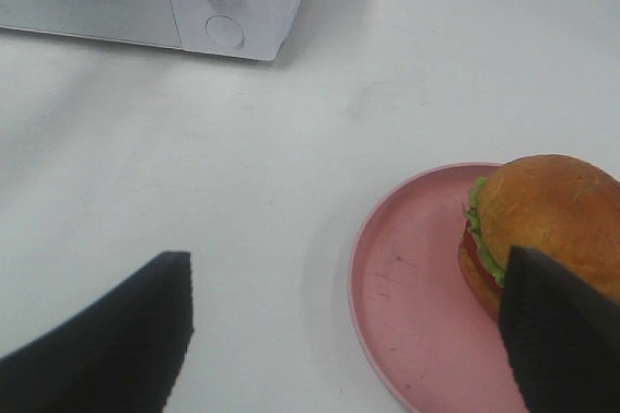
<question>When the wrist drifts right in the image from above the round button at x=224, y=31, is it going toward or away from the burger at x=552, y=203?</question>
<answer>toward</answer>
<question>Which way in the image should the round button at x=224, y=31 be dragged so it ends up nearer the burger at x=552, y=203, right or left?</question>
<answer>right</answer>
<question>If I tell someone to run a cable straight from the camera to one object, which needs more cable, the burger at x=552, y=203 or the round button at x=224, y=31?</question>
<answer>the round button</answer>
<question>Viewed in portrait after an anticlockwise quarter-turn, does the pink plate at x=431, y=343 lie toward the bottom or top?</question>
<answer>top</answer>
